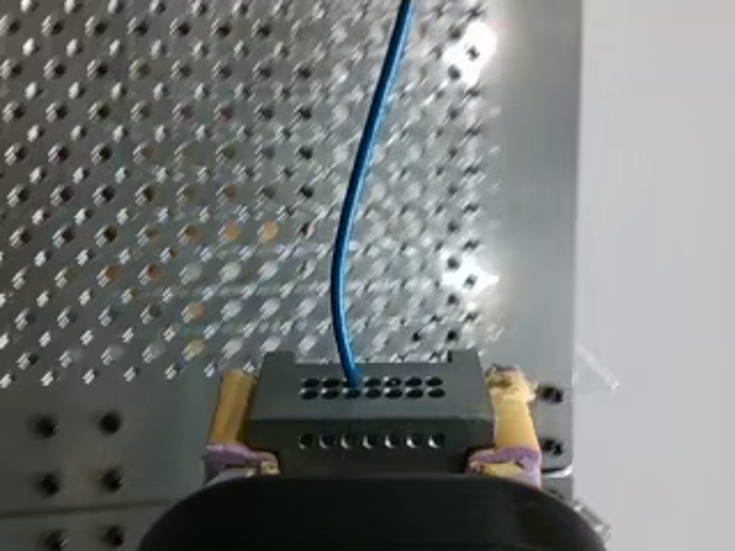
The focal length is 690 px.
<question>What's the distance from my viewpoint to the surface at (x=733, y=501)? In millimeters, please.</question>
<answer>442</answer>
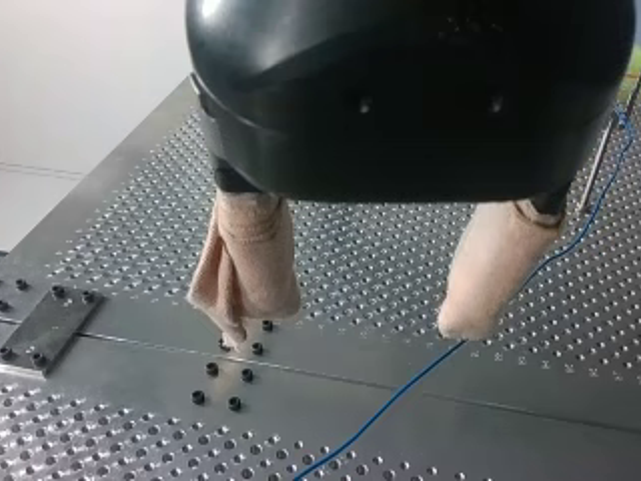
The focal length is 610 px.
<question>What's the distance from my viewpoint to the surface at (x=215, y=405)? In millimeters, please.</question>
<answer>490</answer>
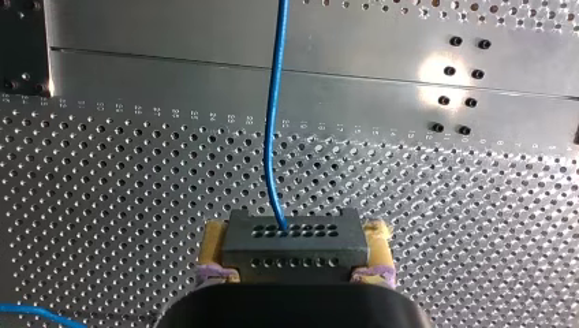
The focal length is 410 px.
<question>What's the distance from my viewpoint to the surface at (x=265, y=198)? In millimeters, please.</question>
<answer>482</answer>
